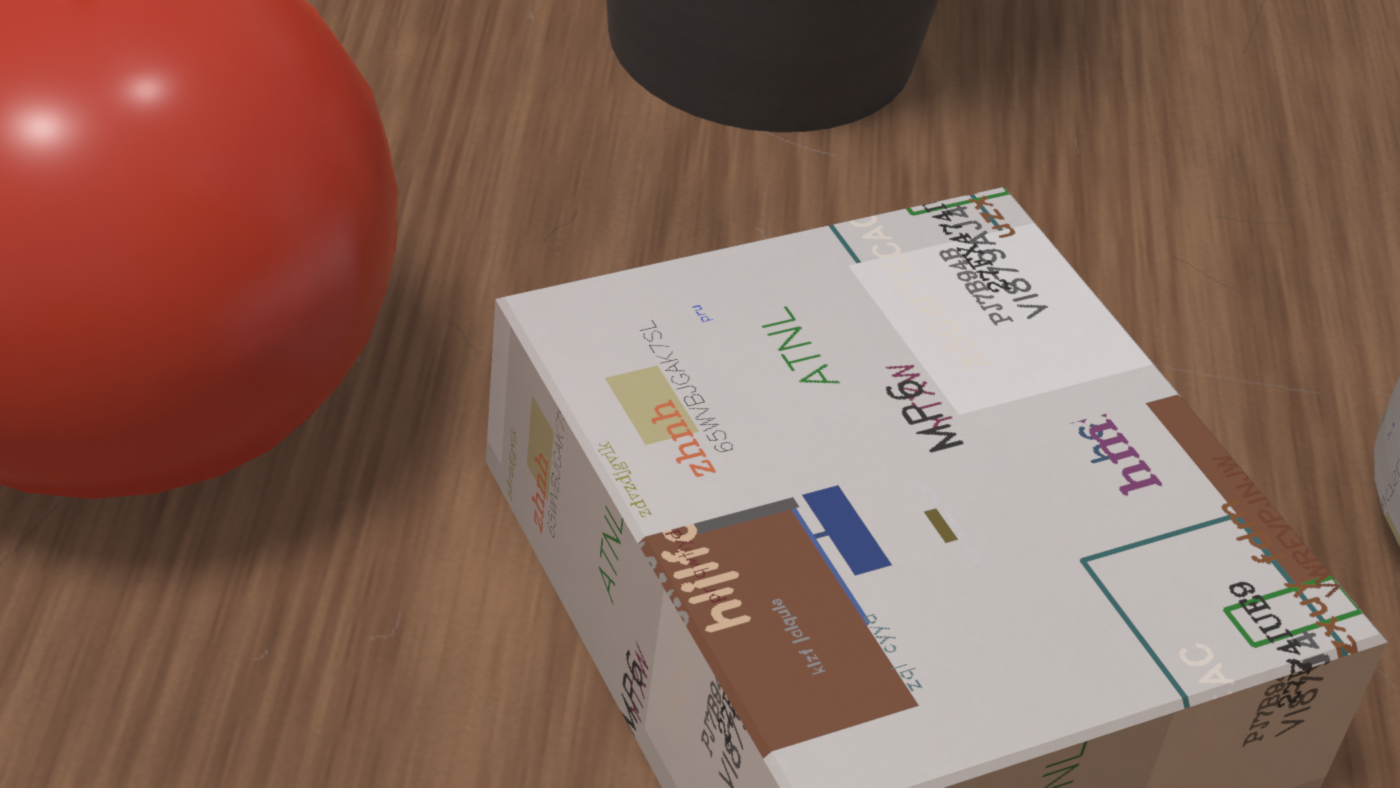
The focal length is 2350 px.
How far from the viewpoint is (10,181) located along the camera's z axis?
24.3 centimetres

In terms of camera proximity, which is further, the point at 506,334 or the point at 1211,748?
the point at 506,334

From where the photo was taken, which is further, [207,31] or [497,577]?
[497,577]

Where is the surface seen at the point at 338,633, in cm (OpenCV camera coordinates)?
(-4.2, 2.8, 27.5)

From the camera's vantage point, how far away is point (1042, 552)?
256 millimetres

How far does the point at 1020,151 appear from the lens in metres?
0.36

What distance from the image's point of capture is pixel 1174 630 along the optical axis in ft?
0.82

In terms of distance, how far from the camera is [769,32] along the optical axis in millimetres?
340

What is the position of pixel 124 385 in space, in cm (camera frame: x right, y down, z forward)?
(-6.2, -0.1, 25.1)

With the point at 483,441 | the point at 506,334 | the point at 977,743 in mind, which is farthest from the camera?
the point at 483,441

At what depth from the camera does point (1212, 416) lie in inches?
12.54

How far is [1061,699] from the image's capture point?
9.49 inches

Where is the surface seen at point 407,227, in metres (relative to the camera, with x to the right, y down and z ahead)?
(-0.041, -0.023, 0.330)

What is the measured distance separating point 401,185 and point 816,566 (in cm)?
11.3

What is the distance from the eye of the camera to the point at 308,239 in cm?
25.7

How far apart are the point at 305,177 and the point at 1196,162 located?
159mm

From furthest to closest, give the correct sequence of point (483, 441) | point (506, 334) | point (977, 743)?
1. point (483, 441)
2. point (506, 334)
3. point (977, 743)

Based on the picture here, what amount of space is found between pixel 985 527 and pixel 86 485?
0.330ft

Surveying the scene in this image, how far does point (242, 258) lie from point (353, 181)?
18 millimetres

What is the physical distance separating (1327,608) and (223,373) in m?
0.12

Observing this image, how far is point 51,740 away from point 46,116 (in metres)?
0.07

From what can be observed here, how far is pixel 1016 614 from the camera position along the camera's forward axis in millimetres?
249

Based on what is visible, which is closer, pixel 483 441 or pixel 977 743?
pixel 977 743
